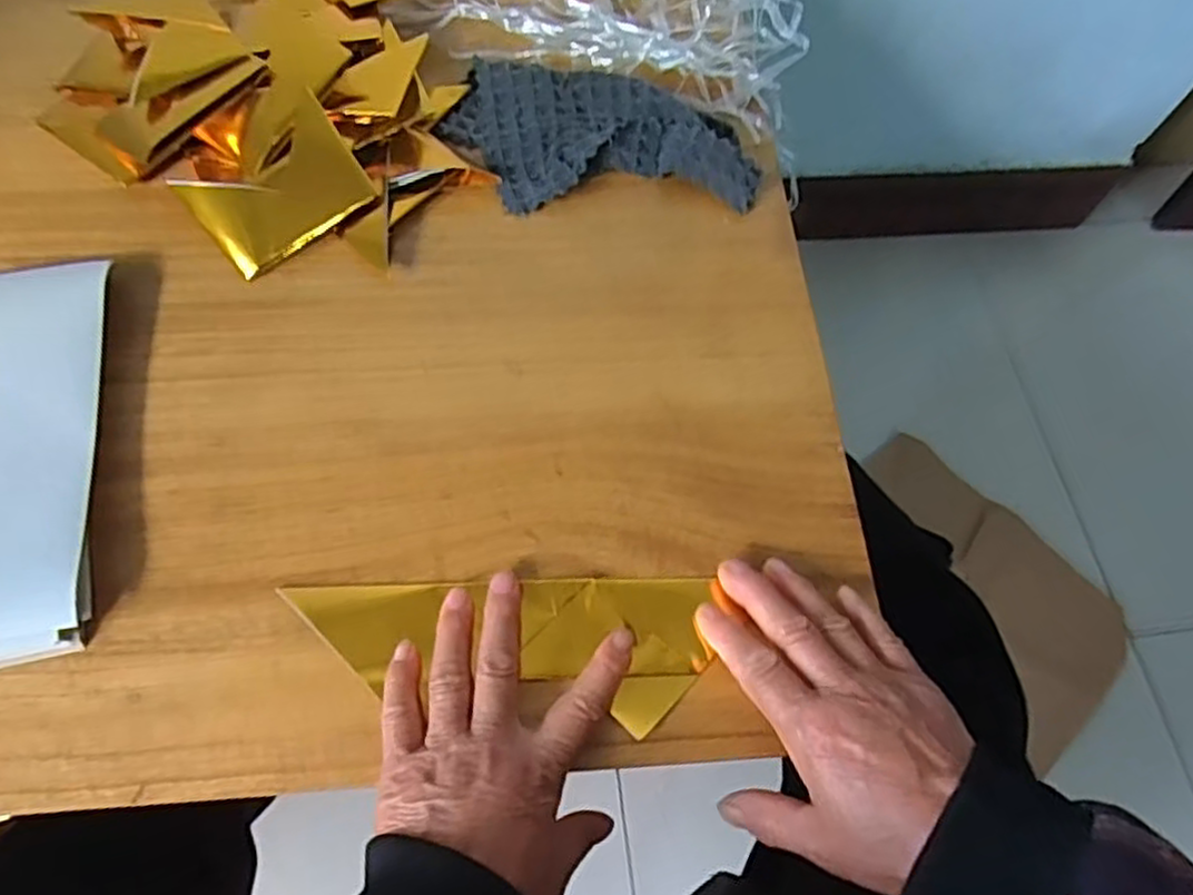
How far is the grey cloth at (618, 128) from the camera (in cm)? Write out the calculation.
Edges: (436, 134), (745, 152)
Physical size ≈ 20.4 cm
Apparent size = √((745 − 436)² + (152 − 134)²) = 310 px
Focal length ≈ 770 px
Distance = focal length × physical size ÷ apparent size = 770 × 20.4 ÷ 310 = 50.7 cm
